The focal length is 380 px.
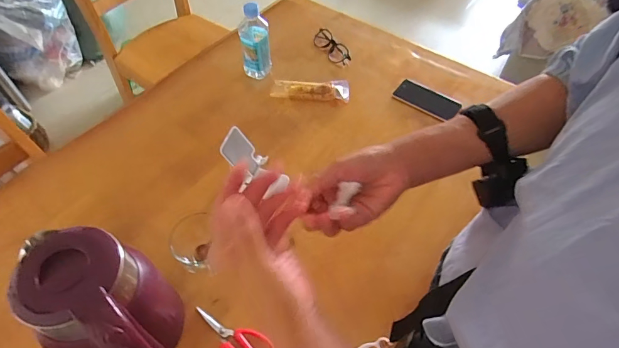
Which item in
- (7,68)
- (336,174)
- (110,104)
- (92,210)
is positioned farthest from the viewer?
(110,104)

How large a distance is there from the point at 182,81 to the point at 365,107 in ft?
1.500

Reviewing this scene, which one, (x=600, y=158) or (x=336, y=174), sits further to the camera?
(x=336, y=174)

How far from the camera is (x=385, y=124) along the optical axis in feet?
2.971

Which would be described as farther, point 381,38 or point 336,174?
point 381,38

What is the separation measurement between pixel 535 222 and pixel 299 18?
3.325 feet

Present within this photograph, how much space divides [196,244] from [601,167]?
0.582m

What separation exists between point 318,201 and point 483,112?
208 millimetres

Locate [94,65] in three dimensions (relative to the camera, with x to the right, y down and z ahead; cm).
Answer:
(-136.5, -68.7, 241.8)

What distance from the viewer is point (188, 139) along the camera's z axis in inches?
33.53

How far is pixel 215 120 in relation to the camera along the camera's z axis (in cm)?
87.4

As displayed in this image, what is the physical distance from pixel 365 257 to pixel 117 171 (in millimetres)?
554

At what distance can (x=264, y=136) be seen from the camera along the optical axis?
0.858 meters

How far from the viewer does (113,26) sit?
7.535ft

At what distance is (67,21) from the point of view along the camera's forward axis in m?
2.137

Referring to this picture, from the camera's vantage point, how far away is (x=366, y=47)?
41.67 inches

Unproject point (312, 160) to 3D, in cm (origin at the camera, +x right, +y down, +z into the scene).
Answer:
(0.8, -2.9, 83.2)

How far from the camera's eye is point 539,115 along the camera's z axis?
1.329ft

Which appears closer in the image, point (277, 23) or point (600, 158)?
point (600, 158)

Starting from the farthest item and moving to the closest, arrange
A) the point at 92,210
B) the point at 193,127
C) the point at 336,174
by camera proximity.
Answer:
the point at 193,127 → the point at 92,210 → the point at 336,174

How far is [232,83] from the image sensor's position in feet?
3.144

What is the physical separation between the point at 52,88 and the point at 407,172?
8.339 ft

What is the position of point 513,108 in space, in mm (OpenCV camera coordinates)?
(220, -70, 411)
